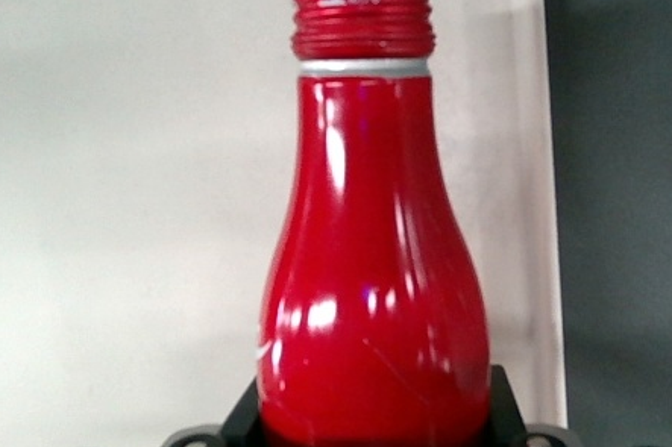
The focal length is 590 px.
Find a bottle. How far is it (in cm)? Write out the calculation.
Position in the image: (372, 352)
Edge pixels: (275, 257), (469, 257)
Size in pixels = 469 - 275 = 194 px
Physical size ≈ 4.1 cm
Distance = focal length · physical size / size in pixels = 590 · 4.1 / 194 = 12.5 cm
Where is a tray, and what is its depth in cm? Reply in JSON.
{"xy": [109, 67], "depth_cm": 20.8}
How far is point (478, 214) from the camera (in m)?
0.185
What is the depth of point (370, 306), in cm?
11.4
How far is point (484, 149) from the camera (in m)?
0.181
